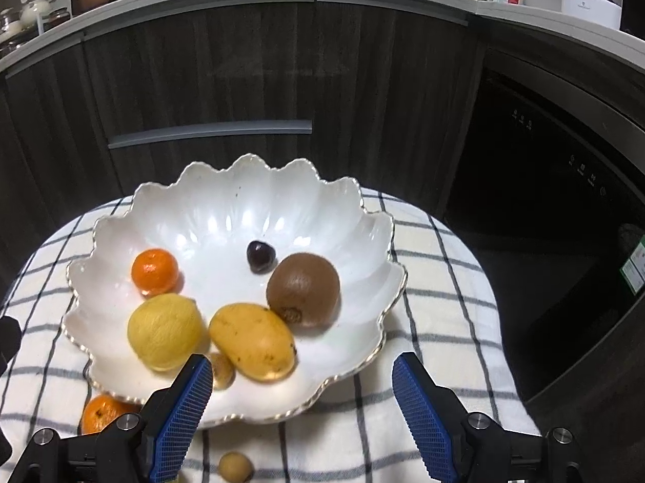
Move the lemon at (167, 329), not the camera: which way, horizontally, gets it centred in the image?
Right.
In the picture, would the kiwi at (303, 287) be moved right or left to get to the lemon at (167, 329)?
Left.
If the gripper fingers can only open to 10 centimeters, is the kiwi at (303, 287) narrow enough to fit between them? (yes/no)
Yes.
